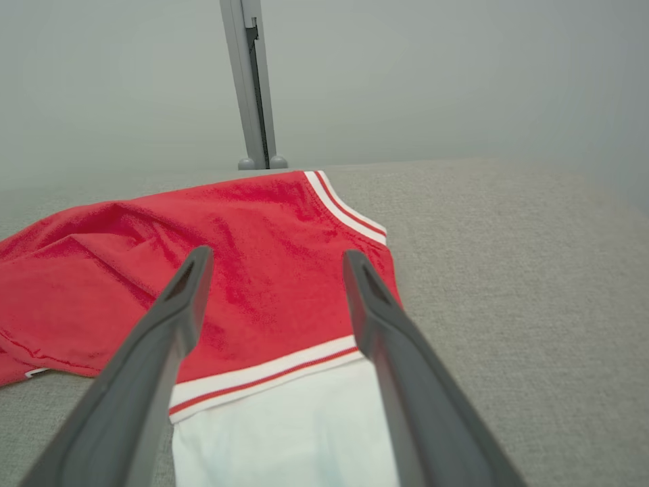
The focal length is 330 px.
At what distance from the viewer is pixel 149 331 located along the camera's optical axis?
7.1 centimetres

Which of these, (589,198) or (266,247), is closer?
(266,247)

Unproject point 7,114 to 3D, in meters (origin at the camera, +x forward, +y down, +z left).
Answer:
(0.610, -0.280, 0.684)

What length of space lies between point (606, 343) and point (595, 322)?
0.055 feet

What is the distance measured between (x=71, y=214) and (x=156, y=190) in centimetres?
12.8

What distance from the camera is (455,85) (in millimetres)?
615

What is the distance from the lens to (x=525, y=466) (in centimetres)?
17.6

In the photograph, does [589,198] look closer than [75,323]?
No

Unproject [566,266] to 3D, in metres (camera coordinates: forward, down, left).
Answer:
(0.280, 0.018, -0.189)

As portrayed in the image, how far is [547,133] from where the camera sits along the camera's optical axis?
67.0cm

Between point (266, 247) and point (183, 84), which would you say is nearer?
point (266, 247)

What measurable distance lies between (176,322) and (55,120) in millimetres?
819

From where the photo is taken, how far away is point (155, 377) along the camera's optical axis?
0.06m

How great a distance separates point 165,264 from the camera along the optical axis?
0.24 m

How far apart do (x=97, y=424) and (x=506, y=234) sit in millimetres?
325

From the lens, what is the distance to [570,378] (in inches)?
8.25

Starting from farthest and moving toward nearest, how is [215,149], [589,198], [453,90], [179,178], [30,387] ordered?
[215,149]
[453,90]
[179,178]
[589,198]
[30,387]

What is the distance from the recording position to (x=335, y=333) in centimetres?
21.3

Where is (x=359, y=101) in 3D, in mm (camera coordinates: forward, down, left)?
(630, -267, -64)

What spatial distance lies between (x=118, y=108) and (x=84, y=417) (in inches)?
29.29

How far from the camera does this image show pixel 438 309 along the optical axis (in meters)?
0.24

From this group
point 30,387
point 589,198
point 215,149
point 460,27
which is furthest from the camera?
point 215,149

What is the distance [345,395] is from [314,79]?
56.6 centimetres
